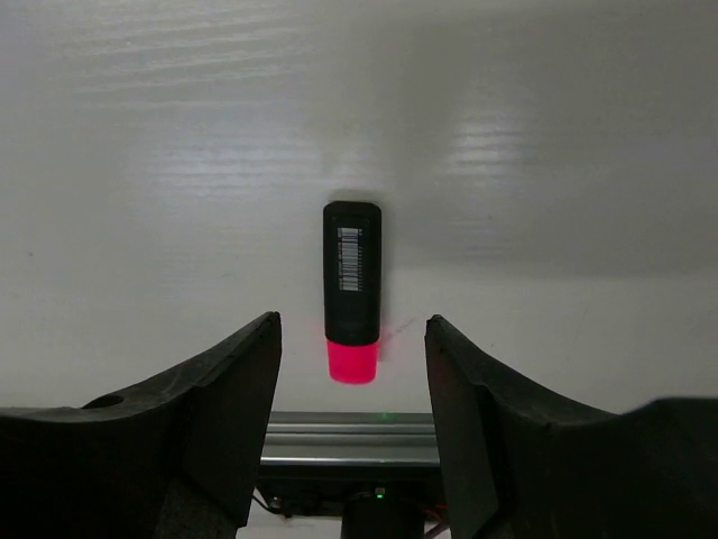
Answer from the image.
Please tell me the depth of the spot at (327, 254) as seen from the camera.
About 18.9 cm.
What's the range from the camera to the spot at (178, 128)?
Looks like 16.7 cm.
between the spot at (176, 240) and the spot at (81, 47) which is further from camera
The spot at (176, 240).
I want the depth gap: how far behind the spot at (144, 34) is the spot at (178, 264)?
The spot at (178, 264) sits 6.6 cm further back.
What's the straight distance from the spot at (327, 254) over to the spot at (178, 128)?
7.6 cm or so.
